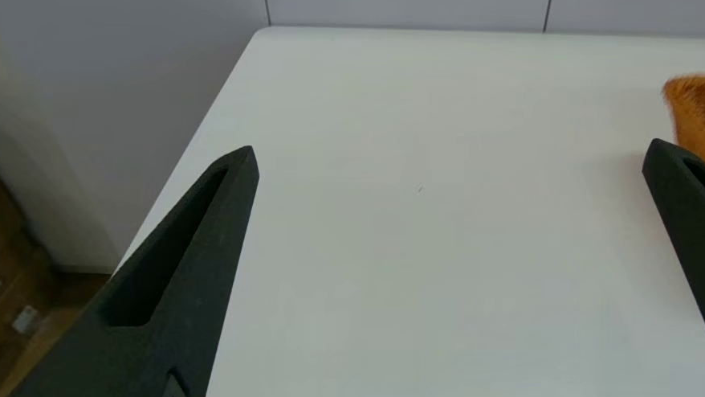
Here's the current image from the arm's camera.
How far from the camera would you say the surface at (195,17) is?
Approx. 76.4 centimeters
From this vantage point, how far off is the surface at (653,345)?
Approx. 35.1 centimeters
How far back from the lens is the surface at (459,226)?
Approx. 44.8 centimeters
Tell me the distance from the viewpoint to the surface at (596,307).
Approx. 37.8 centimeters
